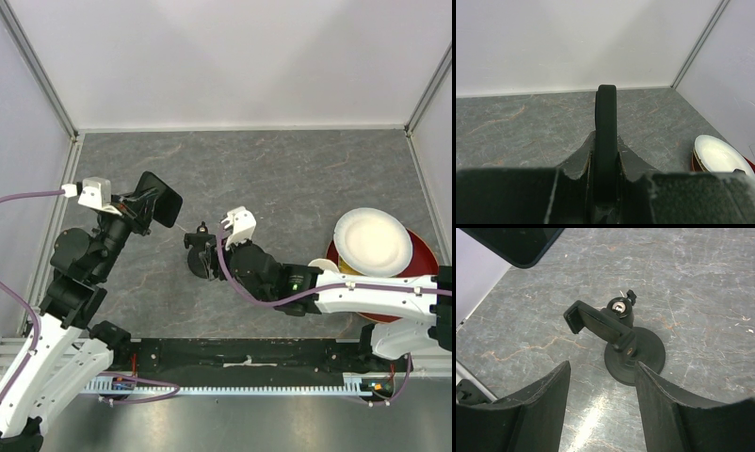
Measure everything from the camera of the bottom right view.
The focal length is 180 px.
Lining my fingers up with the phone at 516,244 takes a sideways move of 63mm left.
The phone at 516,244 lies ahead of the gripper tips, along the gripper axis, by 60mm.
